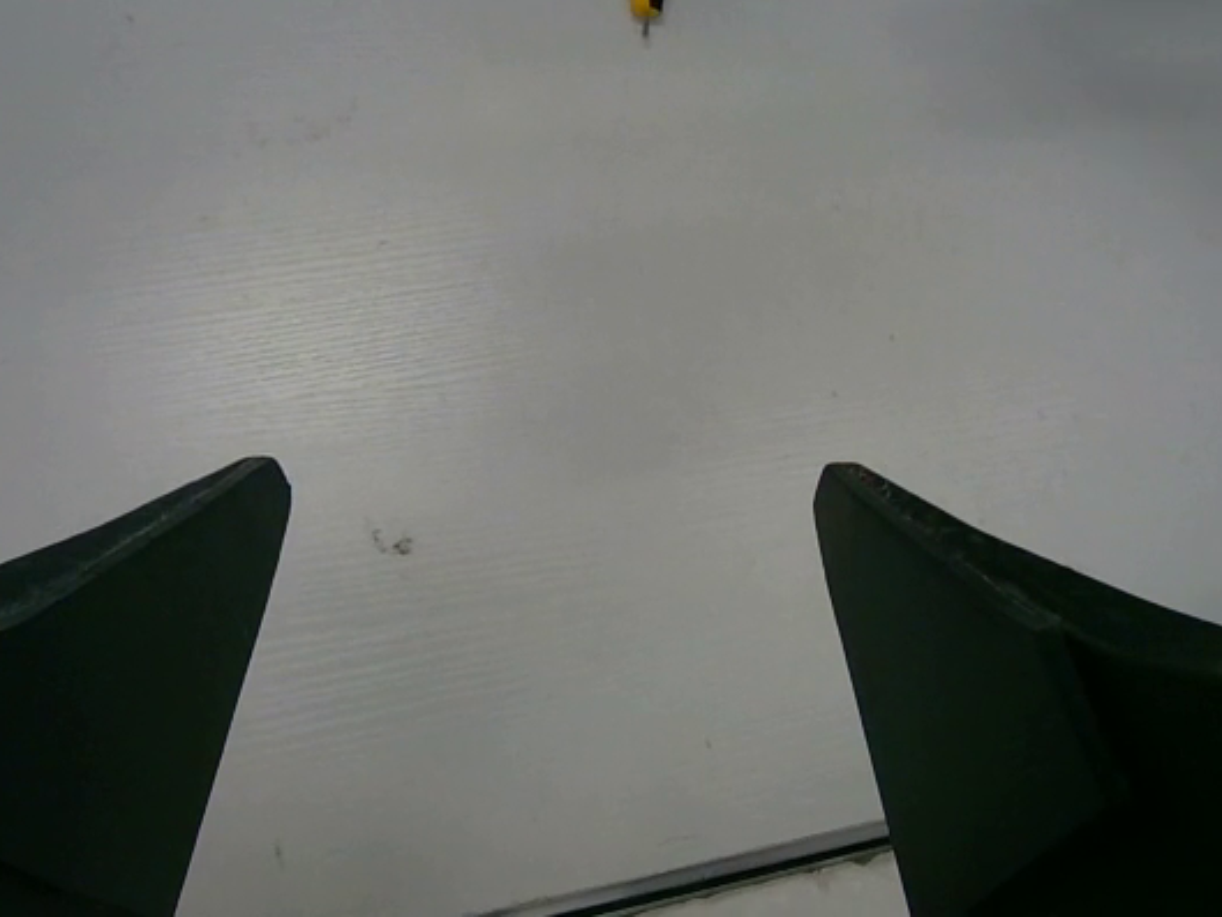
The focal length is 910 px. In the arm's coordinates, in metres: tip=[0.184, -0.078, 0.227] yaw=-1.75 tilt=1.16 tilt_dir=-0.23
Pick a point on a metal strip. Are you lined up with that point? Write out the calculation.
Metal strip: pixel (858, 841)
Where the gripper would land, going straight down: (504, 571)
Gap right in the picture ≈ 0.139 m
Gap up in the picture ≈ -0.102 m
Picture right, in the arm's axes = (cos(yaw), sin(yaw)) = (cos(-1.75), sin(-1.75)) = (-0.178, -0.984)
Picture up, in the arm's axes = (-sin(yaw), cos(yaw)) = (0.984, -0.178)
Move = gap right × picture right + gap up × picture up = 0.139 × (-0.178, -0.984) + (-0.102) × (0.984, -0.178) = (-0.125, -0.119) m
Target = tip + move = (0.184, -0.078) + (-0.125, -0.119) = (0.059, -0.197) m
Distance to move = √((-0.125)² + (-0.119)²) = 0.173 m
Lined up (within 0.02 m)? 0.173 ≥ 0.02, so no
